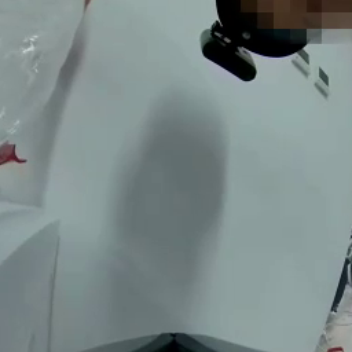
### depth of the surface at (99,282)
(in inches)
Approximately 11.5 inches.

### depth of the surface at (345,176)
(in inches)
Approximately 25.7 inches.

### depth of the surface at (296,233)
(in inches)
Approximately 20.0 inches.

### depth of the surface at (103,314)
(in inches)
Approximately 11.3 inches.

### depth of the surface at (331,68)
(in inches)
Approximately 25.8 inches.

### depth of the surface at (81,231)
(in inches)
Approximately 11.6 inches.

